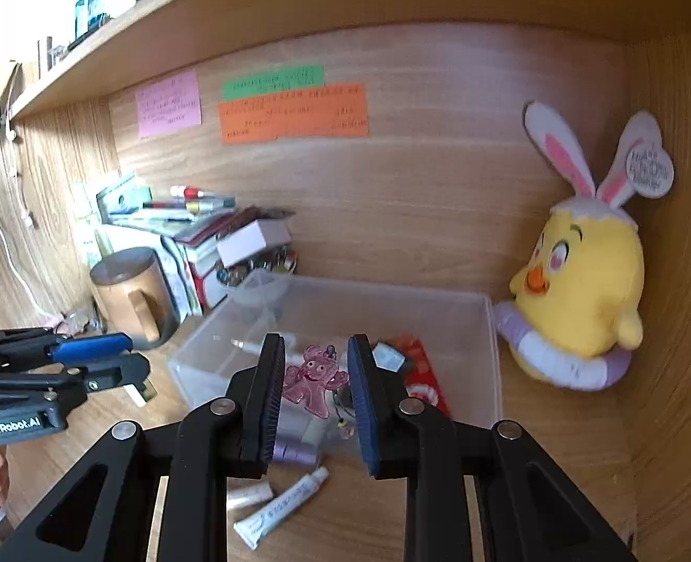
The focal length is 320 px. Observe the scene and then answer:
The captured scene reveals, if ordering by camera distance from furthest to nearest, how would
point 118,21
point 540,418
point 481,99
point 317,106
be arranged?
point 317,106, point 481,99, point 540,418, point 118,21

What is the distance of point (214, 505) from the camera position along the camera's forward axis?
47 millimetres

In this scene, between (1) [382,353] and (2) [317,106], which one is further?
(2) [317,106]

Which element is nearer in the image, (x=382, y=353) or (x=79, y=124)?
(x=382, y=353)

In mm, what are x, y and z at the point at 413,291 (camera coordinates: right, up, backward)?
(67, -11, -316)

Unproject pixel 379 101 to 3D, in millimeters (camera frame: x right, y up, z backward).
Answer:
(42, 198, -321)

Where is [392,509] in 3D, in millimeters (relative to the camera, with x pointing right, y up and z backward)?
(39, -170, -197)

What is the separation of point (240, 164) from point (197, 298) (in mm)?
194

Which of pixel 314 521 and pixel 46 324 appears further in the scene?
pixel 46 324

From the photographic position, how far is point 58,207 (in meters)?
0.362

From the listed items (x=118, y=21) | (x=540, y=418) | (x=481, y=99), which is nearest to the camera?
(x=118, y=21)

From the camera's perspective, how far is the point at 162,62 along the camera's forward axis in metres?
0.288

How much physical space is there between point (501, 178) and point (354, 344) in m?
0.307

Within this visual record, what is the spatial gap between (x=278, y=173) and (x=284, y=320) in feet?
0.620

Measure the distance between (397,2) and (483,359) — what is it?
316 millimetres

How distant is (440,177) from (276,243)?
0.711 feet

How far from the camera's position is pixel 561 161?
26.0cm

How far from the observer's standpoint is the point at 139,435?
0.061 meters

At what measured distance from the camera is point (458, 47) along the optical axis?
0.263 metres

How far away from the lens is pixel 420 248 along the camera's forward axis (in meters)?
0.398

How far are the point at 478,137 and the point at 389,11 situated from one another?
0.162 m

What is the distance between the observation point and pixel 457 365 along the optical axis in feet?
1.055

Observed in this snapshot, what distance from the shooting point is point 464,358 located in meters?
0.329
